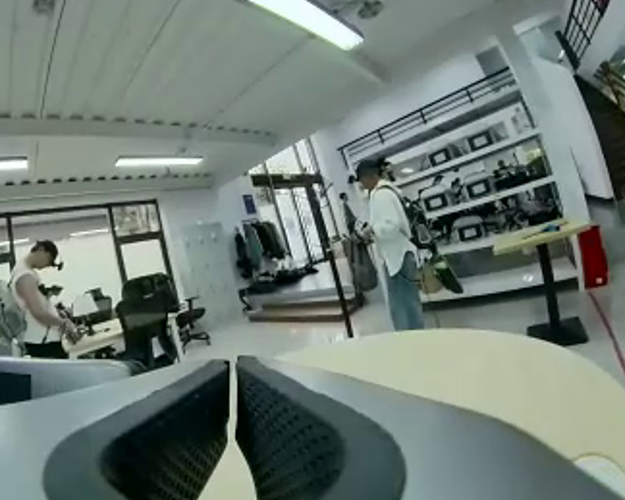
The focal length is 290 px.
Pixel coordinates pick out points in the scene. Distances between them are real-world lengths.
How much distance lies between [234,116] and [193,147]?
0.875 metres

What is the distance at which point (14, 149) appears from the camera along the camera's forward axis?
205.8 centimetres

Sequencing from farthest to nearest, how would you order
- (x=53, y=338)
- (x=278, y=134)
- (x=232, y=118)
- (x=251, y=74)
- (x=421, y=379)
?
(x=278, y=134)
(x=232, y=118)
(x=251, y=74)
(x=53, y=338)
(x=421, y=379)

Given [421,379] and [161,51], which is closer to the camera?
[421,379]

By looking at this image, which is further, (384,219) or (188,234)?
(188,234)

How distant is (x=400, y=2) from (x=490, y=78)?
284.14 inches

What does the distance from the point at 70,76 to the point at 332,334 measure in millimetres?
3794

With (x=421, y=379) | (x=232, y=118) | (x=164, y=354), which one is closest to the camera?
(x=421, y=379)

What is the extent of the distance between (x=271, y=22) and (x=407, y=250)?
2014 mm

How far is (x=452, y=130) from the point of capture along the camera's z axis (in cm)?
301.7

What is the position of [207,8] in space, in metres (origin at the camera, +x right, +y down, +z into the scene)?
(-0.681, -1.794, 1.646)

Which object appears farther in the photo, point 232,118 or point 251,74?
point 232,118

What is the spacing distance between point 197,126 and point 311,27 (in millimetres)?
2261

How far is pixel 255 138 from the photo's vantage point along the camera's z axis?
4.357 metres

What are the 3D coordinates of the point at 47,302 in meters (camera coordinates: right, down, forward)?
(-1.864, 0.444, 1.556)

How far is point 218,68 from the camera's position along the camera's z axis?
243.9 centimetres

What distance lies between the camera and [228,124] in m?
3.754

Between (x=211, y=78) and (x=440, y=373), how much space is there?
304.1cm

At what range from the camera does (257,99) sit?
3.352 meters

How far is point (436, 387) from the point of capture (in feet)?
2.048

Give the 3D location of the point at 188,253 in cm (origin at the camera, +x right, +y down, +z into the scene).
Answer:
(-209.1, 9.6, 466.9)

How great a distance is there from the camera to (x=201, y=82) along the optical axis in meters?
2.550

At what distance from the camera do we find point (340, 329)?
3665 millimetres
